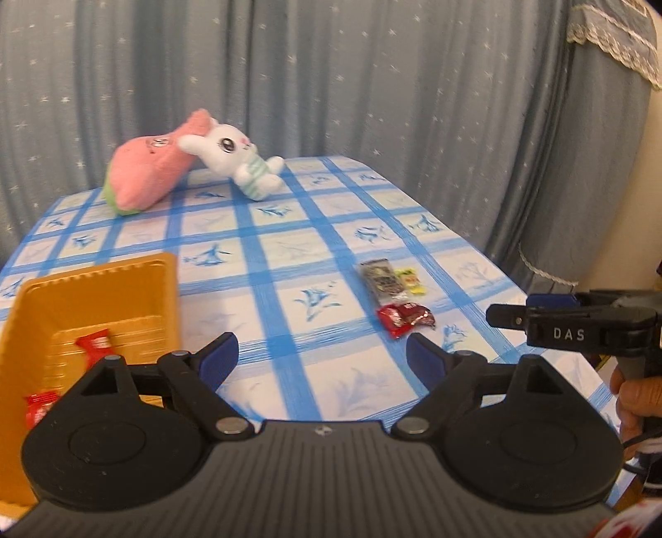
Is it the case that the point at [414, 311] is closer to the camera than the point at [542, 282]? Write 1 for yes and 0 for no. 1
Which of the point at [158, 348] and the point at [207, 92] is at the greater distance from the camera? the point at [207, 92]
Is the point at [485, 173] less than 200 cm out from the lens? Write 1 for yes and 0 for no. 1
I want to know how far the point at [353, 61] is from the camera. [cm] 71.3 cm
Give me the direct distance from the point at [485, 173] to the point at [158, 348]. [cm] 118.7 cm
Estimate the distance from the camera to the point at [554, 93]. [cm] 87.8 cm
